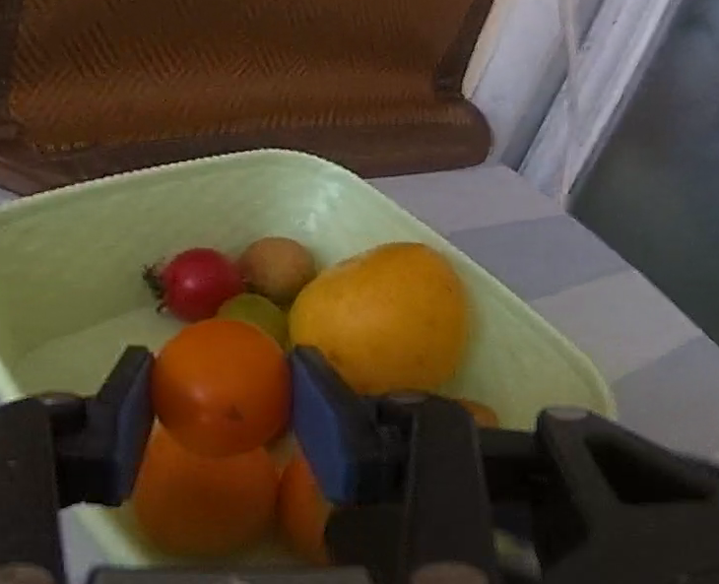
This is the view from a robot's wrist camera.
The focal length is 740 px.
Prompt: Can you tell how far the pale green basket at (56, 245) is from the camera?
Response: 22.7 cm or so.

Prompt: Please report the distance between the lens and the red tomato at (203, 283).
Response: About 25.2 cm.

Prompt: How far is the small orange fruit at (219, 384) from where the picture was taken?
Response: Depth: 14.5 cm.

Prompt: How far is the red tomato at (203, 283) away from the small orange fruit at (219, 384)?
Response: I'd say 11.3 cm.

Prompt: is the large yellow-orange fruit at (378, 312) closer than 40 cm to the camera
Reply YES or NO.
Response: YES

